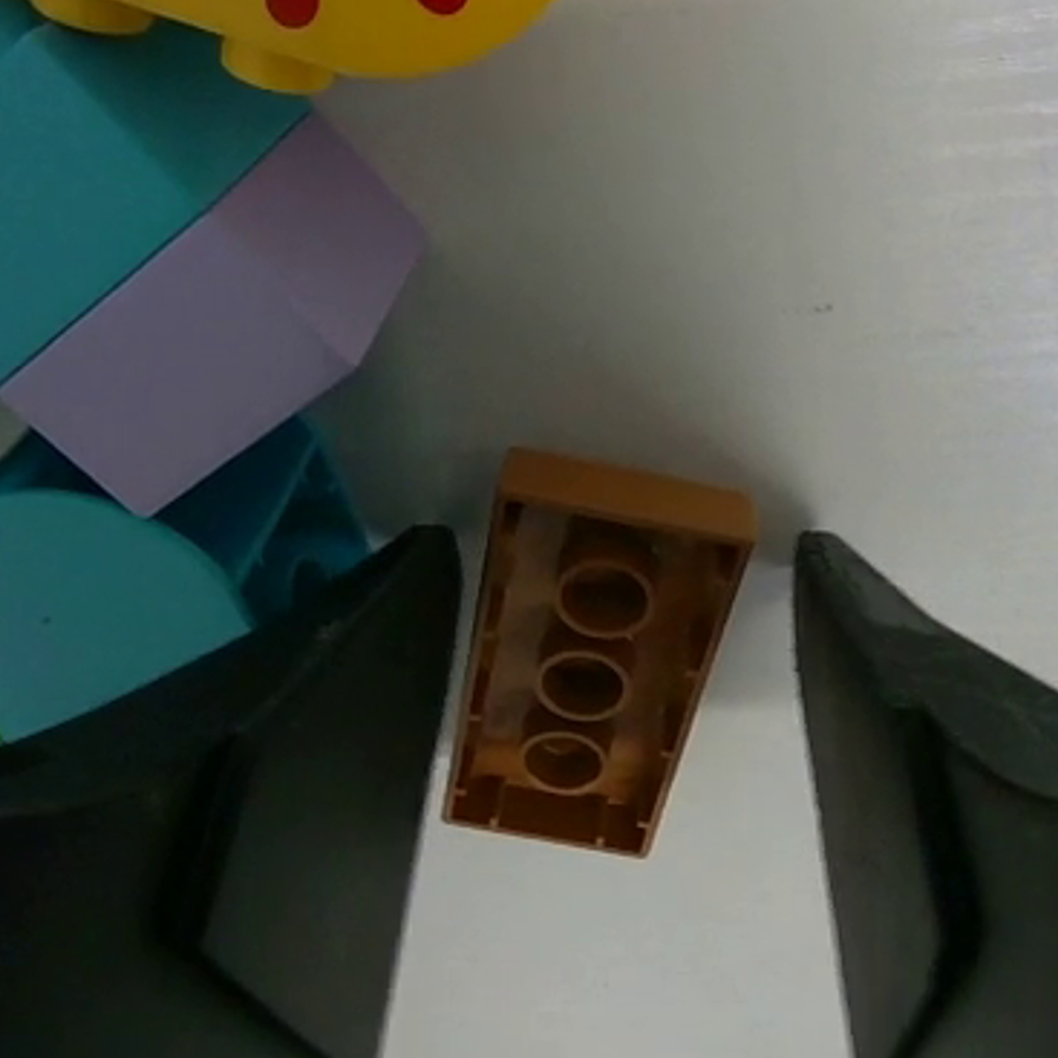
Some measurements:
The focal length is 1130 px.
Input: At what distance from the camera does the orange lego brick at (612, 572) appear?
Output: Somewhere near 14.8 centimeters.
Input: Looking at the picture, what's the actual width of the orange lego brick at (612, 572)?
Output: It's about 3.1 centimeters across.
